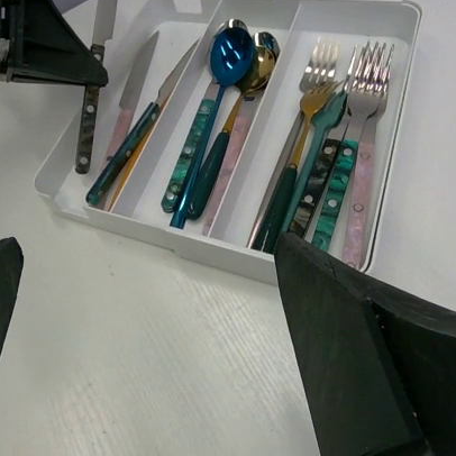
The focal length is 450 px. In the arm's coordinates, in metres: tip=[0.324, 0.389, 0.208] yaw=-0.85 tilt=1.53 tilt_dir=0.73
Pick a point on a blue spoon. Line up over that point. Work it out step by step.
Blue spoon: at (234, 46)
Spot straight below the gripper: (214, 381)
Error right in the picture ~ 0.045 m
Error up in the picture ~ 0.273 m
Picture right, in the arm's axes = (cos(yaw), sin(yaw)) = (cos(-0.85), sin(-0.85)) = (0.660, -0.751)
Picture up, in the arm's axes = (-sin(yaw), cos(yaw)) = (0.751, 0.660)
Move = error right * picture right + error up * picture up = 0.045 * (0.660, -0.751) + 0.273 * (0.751, 0.660) = (0.235, 0.146) m
New position = tip + move = (0.324, 0.389) + (0.235, 0.146) = (0.559, 0.535) m
Length of the move = sqrt(0.235**2 + 0.146**2) = 0.277 m
Already lined up (within 0.02 m)? 0.277 >= 0.02, so no
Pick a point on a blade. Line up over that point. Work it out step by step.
Blade: at (131, 91)
Spot straight below the gripper: (214, 381)
Error right in the picture ~ -0.060 m
Error up in the picture ~ 0.276 m
Picture right, in the arm's axes = (cos(yaw), sin(yaw)) = (cos(-0.85), sin(-0.85)) = (0.660, -0.751)
Picture up, in the arm's axes = (-sin(yaw), cos(yaw)) = (0.751, 0.660)
Move = error right * picture right + error up * picture up = -0.060 * (0.660, -0.751) + 0.276 * (0.751, 0.660) = (0.168, 0.227) m
New position = tip + move = (0.324, 0.389) + (0.168, 0.227) = (0.492, 0.616) m
Length of the move = sqrt(0.168**2 + 0.227**2) = 0.282 m
Already lined up (within 0.02 m)? 0.282 >= 0.02, so no
